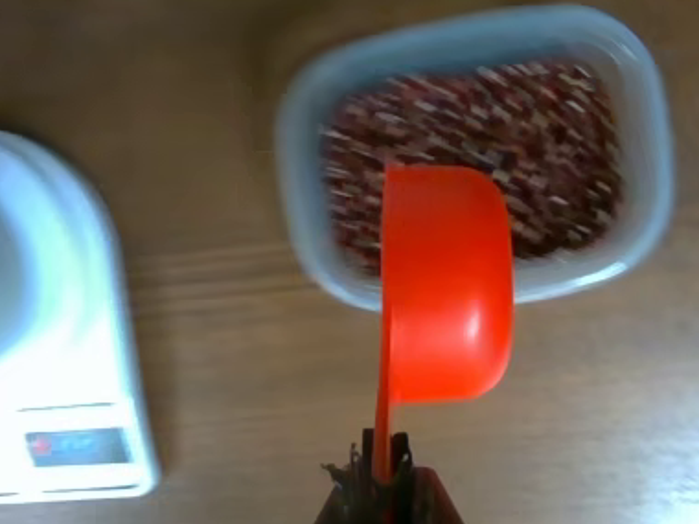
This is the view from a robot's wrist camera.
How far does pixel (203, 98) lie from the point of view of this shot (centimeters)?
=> ~34.8cm
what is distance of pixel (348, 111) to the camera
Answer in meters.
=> ~0.280m
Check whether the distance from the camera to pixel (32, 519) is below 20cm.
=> no
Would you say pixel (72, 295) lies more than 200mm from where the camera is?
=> yes
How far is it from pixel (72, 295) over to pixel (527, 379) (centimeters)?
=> ~25.2cm
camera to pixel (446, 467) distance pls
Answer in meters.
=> ~0.340m
